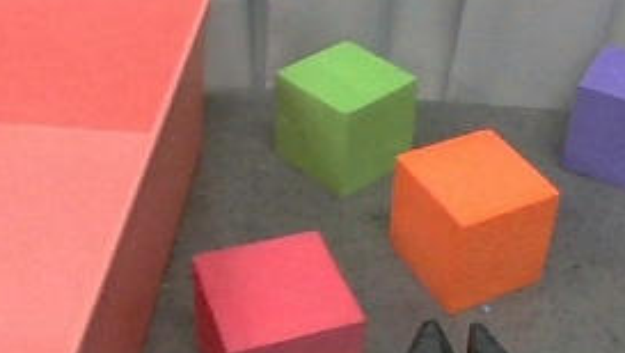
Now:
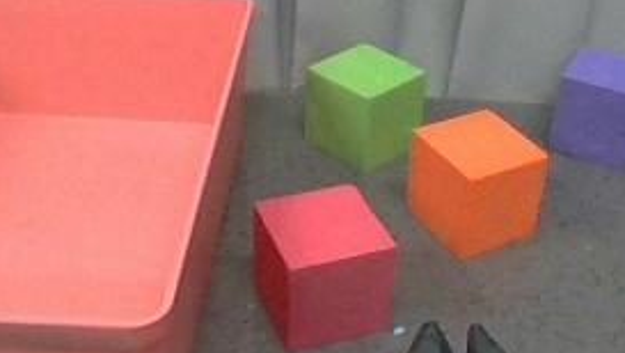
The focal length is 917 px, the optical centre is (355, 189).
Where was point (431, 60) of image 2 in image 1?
[427, 57]
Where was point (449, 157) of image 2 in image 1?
[438, 194]
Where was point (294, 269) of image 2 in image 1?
[234, 352]
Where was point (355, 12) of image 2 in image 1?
[338, 3]
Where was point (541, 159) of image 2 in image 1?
[549, 196]
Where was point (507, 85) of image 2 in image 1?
[515, 89]
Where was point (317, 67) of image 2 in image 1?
[287, 72]
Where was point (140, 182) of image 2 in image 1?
[77, 208]
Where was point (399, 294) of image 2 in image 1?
out of view
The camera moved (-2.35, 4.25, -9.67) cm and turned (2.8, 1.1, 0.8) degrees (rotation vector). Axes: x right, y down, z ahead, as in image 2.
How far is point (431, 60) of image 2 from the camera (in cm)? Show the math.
In image 1: (427, 57)
Lens distortion: small
Corrected for the turn = (427, 57) rotated by (-2.8, -1.1, -0.8) degrees = (407, 102)
Shift in y = 102 - 60 = 42 px
Pixels from centre = 102 - 189 = -87 px
Depth = (focal length * move down - pixels from centre * move ahead) / shift = (917 * 4.25 - (-87) * (-9.67)) / 42 = (3897.25 - 841.29) / 42 = 3055.96 / 42 = 72.8 cm
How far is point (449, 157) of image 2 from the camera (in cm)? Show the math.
In image 1: (438, 194)
Lens distortion: small
Corrected for the turn = (438, 194) rotated by (-2.8, -1.1, -0.8) degrees = (421, 238)
Shift in y = 238 - 157 = 81 px
Pixels from centre = 238 - 189 = 49 px
Depth = (focal length * move down - pixels from centre * move ahead) / shift = (917 * 4.25 - 49 * (-9.67)) / 81 = (3897.25 - (-473.83)) / 81 = 4371.08 / 81 = 54.0 cm
